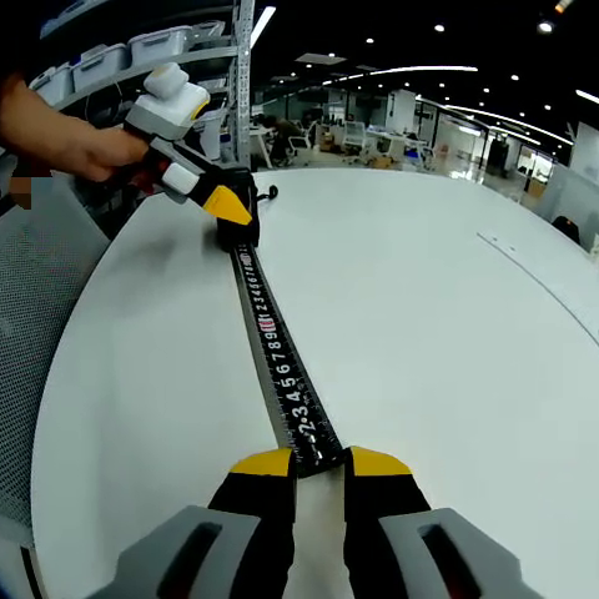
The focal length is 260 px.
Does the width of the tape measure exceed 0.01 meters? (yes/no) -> Yes
